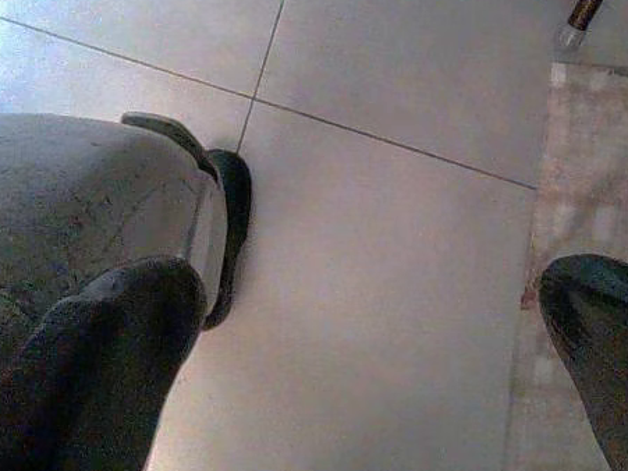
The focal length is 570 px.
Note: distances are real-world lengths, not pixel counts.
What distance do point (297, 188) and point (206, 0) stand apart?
0.707ft

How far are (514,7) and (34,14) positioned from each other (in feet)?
1.647

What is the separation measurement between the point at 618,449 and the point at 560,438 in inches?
25.17

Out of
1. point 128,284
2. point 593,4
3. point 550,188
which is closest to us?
point 128,284

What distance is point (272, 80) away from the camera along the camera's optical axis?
0.586 m

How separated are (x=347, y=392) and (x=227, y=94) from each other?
0.349m

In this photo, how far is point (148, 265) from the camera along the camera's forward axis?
9.6cm

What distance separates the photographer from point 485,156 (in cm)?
59.7

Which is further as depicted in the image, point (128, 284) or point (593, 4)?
point (593, 4)

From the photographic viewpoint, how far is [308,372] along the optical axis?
623mm

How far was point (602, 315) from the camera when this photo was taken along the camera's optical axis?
0.080m

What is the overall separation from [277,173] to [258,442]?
299mm

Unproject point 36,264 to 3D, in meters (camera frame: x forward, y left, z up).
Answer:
(0.111, 0.053, -0.005)

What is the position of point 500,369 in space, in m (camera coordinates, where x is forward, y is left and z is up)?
(0.626, -0.212, -0.152)

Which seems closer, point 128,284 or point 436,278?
point 128,284

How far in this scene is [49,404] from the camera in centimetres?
6.4

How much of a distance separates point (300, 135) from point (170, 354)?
1.681 feet

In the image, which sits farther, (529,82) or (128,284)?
(529,82)

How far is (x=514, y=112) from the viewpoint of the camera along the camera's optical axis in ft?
1.941

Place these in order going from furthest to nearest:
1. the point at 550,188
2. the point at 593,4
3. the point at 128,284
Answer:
the point at 550,188, the point at 593,4, the point at 128,284

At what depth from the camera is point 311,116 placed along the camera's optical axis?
591 millimetres

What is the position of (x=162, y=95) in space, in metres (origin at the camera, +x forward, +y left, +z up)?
(0.589, 0.159, 0.147)

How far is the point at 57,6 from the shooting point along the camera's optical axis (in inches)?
22.82
